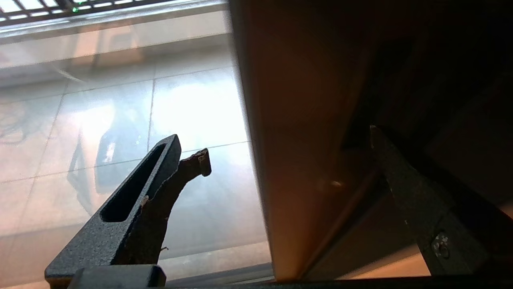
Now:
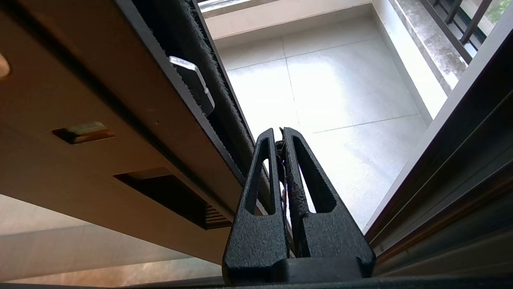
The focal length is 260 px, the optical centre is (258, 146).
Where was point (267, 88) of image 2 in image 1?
[213, 93]
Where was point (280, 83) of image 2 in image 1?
[226, 87]
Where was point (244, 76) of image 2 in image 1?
[190, 80]
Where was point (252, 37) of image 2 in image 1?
[198, 42]
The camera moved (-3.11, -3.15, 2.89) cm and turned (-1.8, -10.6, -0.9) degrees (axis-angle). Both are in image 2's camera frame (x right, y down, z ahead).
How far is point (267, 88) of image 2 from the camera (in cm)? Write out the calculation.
Match in image 1: (213, 93)
Lens distortion: small
Corrected for the turn = (213, 93) rotated by (1.8, 10.6, 0.9) degrees = (262, 85)
Shift in x = 262 - 267 = -5 px, too small to triangulate
Depth: about 167.7 cm
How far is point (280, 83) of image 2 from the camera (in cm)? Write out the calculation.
Match in image 1: (226, 87)
Lens distortion: small
Corrected for the turn = (226, 87) rotated by (1.8, 10.6, 0.9) degrees = (275, 79)
Shift in x = 275 - 280 = -5 px, too small to triangulate
Depth: about 167.7 cm
